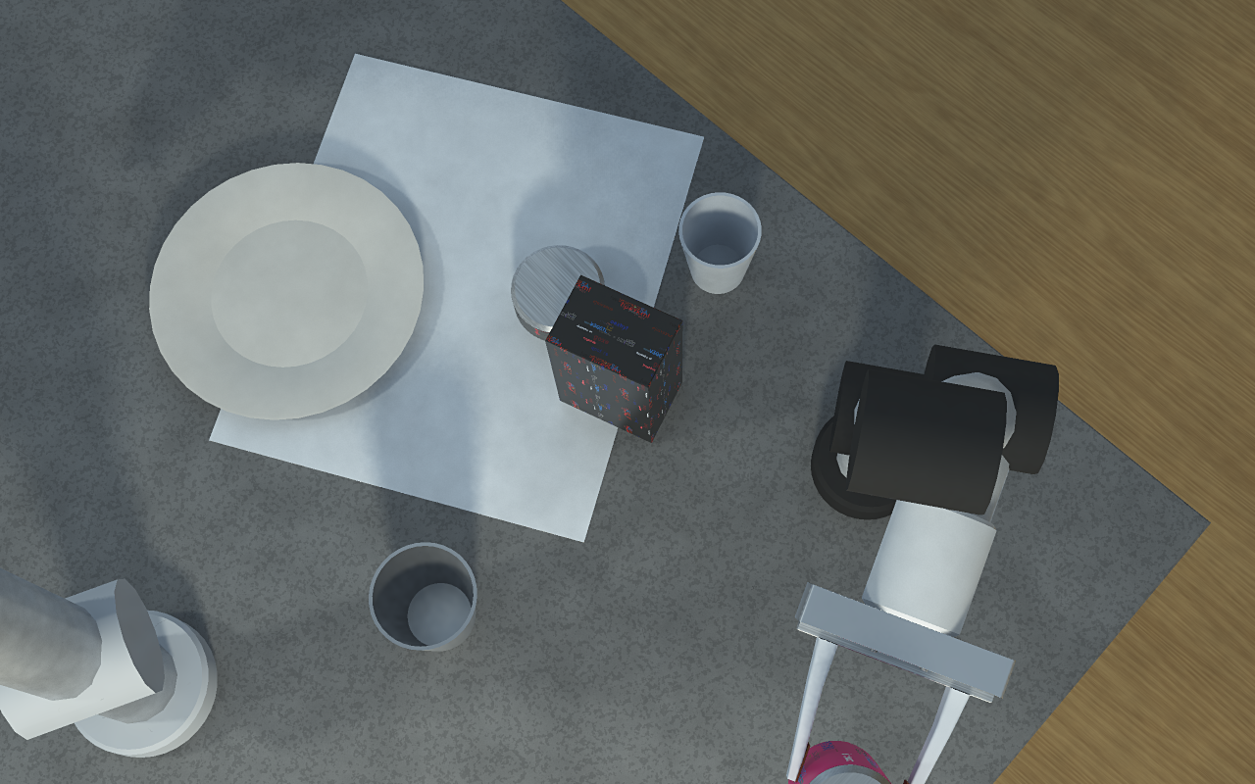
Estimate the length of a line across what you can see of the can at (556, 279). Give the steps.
Actual size ≈ 8.4 cm
Edge pixels: (517, 316), (584, 253)
Size in pixels = √((584 − 517)² + (316 − 253)²) = 92 px
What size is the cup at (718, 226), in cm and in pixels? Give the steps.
Actual size ≈ 8.4 cm
Edge pixels: (707, 194), (738, 284)
Size in pixels = √((738 − 707)² + (284 − 194)²) = 95 px
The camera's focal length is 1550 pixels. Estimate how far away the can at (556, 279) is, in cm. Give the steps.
Distance = focal length × actual size / size in pixels = 1550 × 8.4 / 92 = 141.5 cm
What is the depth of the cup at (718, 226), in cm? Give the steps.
Distance = focal length × actual size / size in pixels = 1550 × 8.4 / 95 = 137.1 cm
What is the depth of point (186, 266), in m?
1.44
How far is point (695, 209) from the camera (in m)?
1.36
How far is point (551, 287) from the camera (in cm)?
139.2
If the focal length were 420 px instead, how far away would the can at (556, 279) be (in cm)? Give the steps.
Distance = focal length × actual size / size in pixels = 420 × 8.4 / 92 = 38.3 cm
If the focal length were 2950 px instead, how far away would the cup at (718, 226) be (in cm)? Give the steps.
Distance = focal length × actual size / size in pixels = 2950 × 8.4 / 95 = 260.8 cm
